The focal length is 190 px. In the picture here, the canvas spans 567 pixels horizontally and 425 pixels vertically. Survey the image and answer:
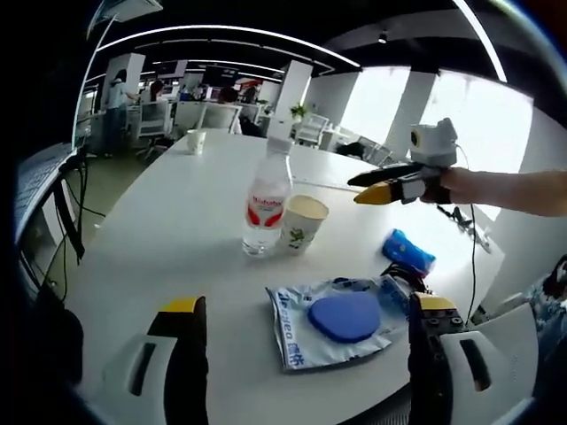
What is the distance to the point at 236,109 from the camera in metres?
1.622

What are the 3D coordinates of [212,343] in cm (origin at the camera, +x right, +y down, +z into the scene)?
(-9.6, 13.4, 15.3)

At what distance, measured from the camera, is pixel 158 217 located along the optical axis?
0.275 meters

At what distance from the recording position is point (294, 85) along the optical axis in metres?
4.158

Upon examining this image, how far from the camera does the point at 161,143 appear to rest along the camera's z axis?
203.8 cm

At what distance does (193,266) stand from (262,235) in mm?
112

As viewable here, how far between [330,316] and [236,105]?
2.036 metres

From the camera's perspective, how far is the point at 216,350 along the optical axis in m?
0.148

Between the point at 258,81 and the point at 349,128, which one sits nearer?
the point at 349,128

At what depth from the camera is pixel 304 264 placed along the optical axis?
0.980 feet

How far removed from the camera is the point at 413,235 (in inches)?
20.44

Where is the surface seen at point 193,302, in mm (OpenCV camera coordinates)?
(-62, 48, 87)

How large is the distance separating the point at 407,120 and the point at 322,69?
3.474 m

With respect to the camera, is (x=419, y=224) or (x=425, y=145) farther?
(x=419, y=224)

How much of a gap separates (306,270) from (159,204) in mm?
320

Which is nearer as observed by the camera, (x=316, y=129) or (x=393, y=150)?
(x=393, y=150)

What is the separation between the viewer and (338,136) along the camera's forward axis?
123.28 inches

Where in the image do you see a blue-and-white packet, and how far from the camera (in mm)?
(332,320), 207 mm
